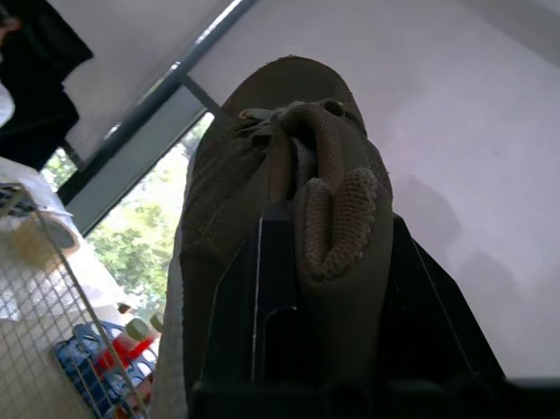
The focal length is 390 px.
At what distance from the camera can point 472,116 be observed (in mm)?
928

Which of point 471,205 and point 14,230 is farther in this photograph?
point 471,205

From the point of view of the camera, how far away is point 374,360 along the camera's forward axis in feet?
0.23

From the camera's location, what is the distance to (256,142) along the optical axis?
0.409ft

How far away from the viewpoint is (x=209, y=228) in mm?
107

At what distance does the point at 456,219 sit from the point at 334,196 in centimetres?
92.6

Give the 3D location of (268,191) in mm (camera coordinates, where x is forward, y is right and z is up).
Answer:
(100, -3, 5)

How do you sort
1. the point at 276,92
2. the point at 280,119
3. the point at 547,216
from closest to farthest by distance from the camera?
1. the point at 280,119
2. the point at 276,92
3. the point at 547,216

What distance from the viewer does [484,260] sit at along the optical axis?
881mm

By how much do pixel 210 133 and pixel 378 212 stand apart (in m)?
0.09

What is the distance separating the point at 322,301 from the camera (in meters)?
0.07

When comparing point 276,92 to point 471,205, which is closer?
point 276,92

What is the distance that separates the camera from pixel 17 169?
35.19 inches

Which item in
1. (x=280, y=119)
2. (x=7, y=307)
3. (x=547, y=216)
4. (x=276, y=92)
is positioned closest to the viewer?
(x=280, y=119)

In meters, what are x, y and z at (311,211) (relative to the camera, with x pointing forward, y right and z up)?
(0.074, 0.006, 0.000)

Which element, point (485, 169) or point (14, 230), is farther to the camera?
point (485, 169)

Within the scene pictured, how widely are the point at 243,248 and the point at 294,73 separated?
0.10 meters

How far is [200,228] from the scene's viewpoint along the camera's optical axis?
0.11 meters

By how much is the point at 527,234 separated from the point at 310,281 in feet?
3.19

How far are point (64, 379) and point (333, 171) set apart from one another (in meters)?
0.58

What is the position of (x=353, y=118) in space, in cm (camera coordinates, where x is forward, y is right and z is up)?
(11.9, 2.2, 2.8)

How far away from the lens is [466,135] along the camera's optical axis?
0.93 metres
